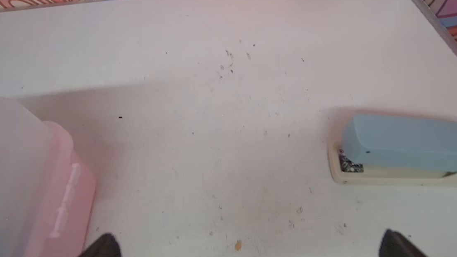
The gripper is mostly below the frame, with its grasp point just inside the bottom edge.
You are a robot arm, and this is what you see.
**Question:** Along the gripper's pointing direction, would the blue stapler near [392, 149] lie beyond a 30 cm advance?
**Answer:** No

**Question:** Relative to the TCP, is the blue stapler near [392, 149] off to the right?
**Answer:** Yes

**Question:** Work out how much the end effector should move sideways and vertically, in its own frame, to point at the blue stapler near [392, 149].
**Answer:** Right: 12.5 cm, down: 5.9 cm

